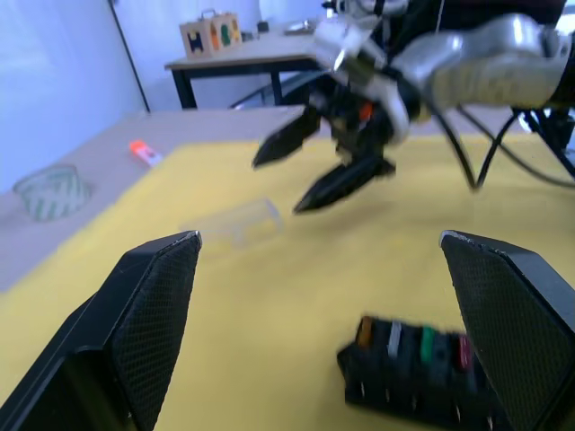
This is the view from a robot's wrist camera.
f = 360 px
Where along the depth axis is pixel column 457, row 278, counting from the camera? Depth: 9.2 centimetres.
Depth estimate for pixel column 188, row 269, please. I'd say 9.0 centimetres.
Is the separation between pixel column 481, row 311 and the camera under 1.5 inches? no
